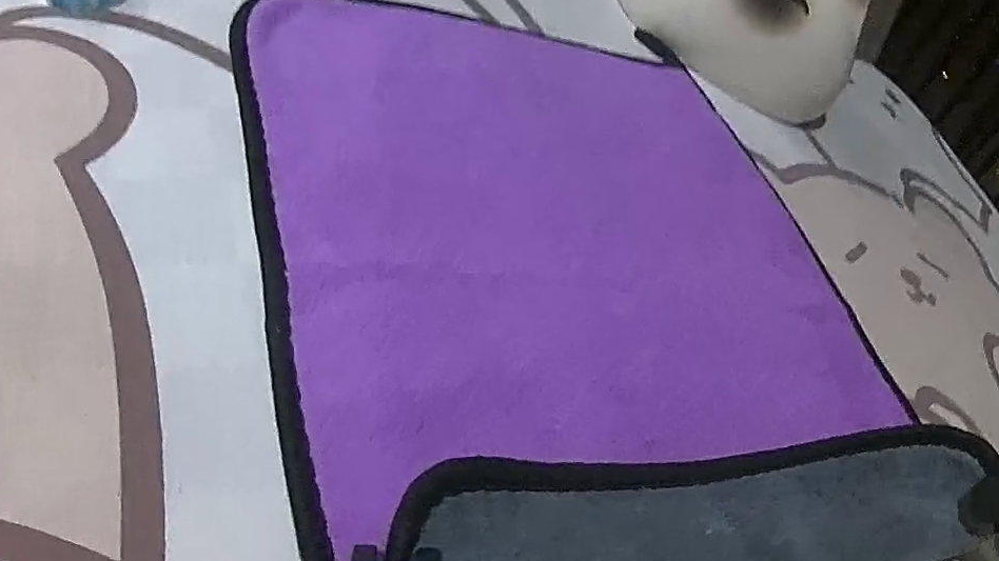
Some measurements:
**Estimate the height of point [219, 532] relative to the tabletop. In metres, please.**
0.000

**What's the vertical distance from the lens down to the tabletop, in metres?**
0.190

